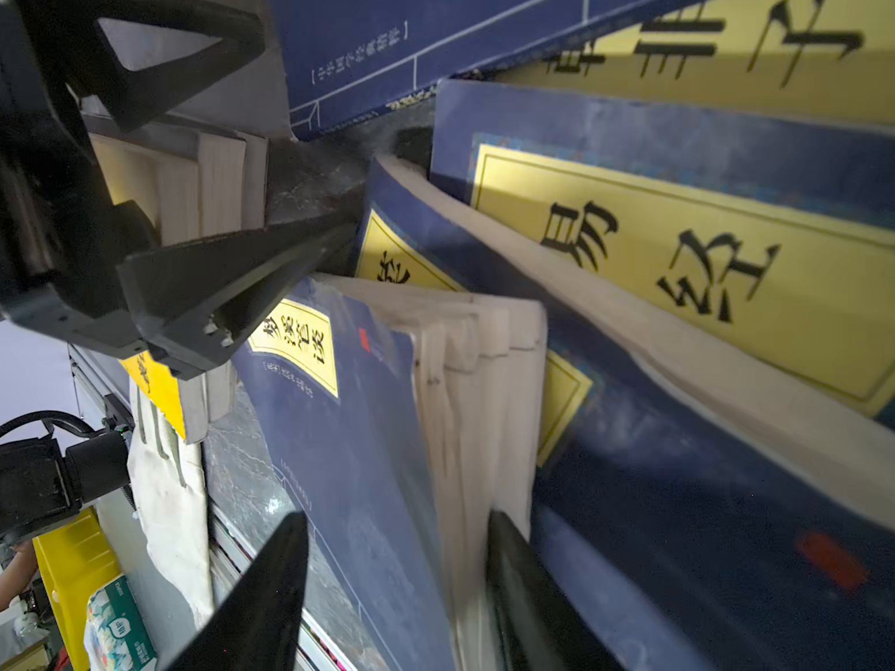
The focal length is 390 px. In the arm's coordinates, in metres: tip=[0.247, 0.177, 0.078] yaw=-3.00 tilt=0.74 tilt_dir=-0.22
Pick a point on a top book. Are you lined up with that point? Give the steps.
Top book: pixel (370, 39)
Where the gripper would land if lowered vertically: (475, 452)
Error right in the image ≈ -0.044 m
Error up in the image ≈ 0.123 m
Image right, in the arm's axes = (cos(yaw), sin(yaw)) = (cos(-3.00), sin(-3.00)) = (-0.990, -0.141)
Image up, in the arm's axes = (-sin(yaw), cos(yaw)) = (0.141, -0.990)
Move = error right × image right + error up × image up = -0.044 × (-0.990, -0.141) + 0.123 × (0.141, -0.990) = (0.061, -0.116) m
Target = tip + move = (0.247, 0.177) + (0.061, -0.116) = (0.308, 0.061) m
Distance to move = √(0.061² + (-0.116)²) = 0.131 m
Lined up (within 0.02 m)? 0.131 ≥ 0.02, so no
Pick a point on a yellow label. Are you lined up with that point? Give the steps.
Yellow label: pixel (811, 288)
Where the gripper would land if lowered vertically: (475, 452)
Error right in the image ≈ 0.067 m
Error up in the image ≈ 0.059 m
Image right, in the arm's axes = (cos(yaw), sin(yaw)) = (cos(-3.00), sin(-3.00)) = (-0.990, -0.141)
Image up, in the arm's axes = (-sin(yaw), cos(yaw)) = (0.141, -0.990)
Move = error right × image right + error up × image up = 0.067 × (-0.990, -0.141) + 0.059 × (0.141, -0.990) = (-0.058, -0.068) m
Target = tip + move = (0.247, 0.177) + (-0.058, -0.068) = (0.189, 0.109) m
Distance to move = √((-0.058)² + (-0.068)²) = 0.089 m
Lined up (within 0.02 m)? 0.089 ≥ 0.02, so no
